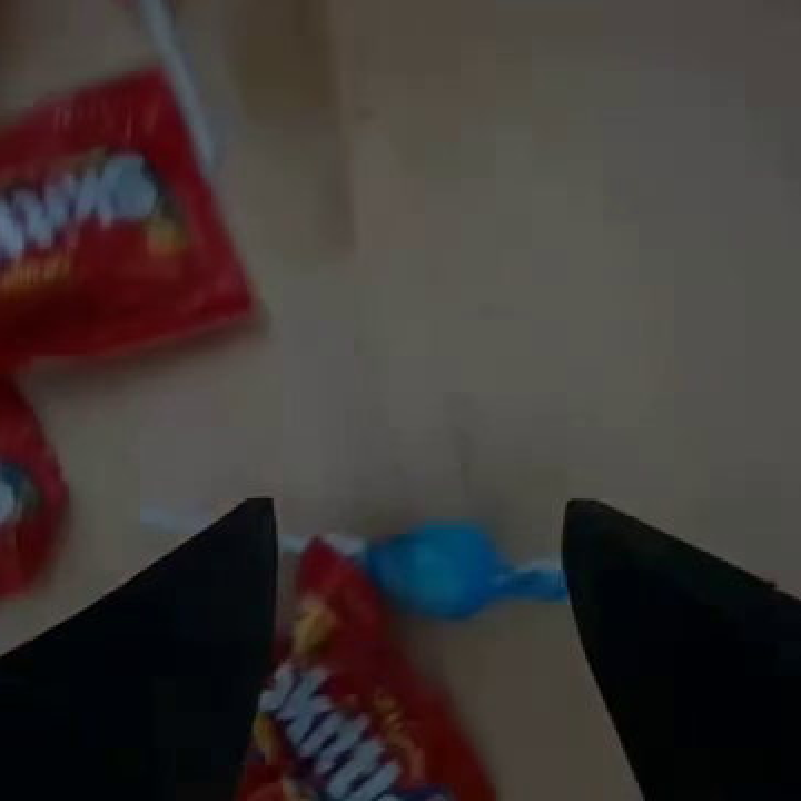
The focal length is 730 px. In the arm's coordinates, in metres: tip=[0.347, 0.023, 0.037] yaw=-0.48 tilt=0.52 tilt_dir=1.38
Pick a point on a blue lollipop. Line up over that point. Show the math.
Blue lollipop: at (443, 568)
Spot straight below the gripper: (442, 522)
Gap right in the image ≈ 0.000 m
Gap up in the image ≈ -0.009 m
Image right, in the arm's axes = (cos(yaw), sin(yaw)) = (cos(-0.48), sin(-0.48)) = (0.887, -0.462)
Image up, in the arm's axes = (-sin(yaw), cos(yaw)) = (0.462, 0.887)
Move = gap right × image right + gap up × image up = 0.000 × (0.887, -0.462) + (-0.009) × (0.462, 0.887) = (-0.004, -0.008) m
Goal = tip + move = (0.347, 0.023) + (-0.004, -0.008) = (0.343, 0.015) m
Length of the move = √((-0.004)² + (-0.008)²) = 0.009 m
Already lined up (within 0.02 m)? 0.009 < 0.02, so yes
